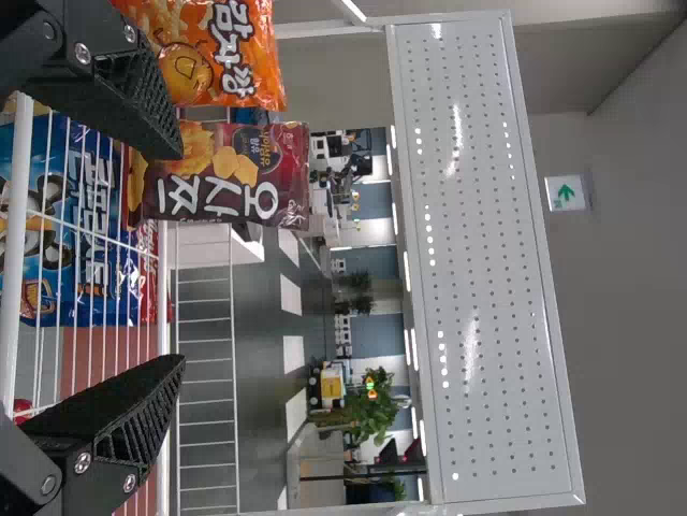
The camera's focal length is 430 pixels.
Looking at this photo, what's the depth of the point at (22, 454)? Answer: 0.086 metres
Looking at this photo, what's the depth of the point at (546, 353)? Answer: 0.557 metres
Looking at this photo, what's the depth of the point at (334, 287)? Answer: 8.010 metres
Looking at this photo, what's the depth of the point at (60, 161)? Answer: 0.511 metres
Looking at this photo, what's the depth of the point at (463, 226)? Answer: 0.588 metres
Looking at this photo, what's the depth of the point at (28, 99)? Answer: 0.363 metres
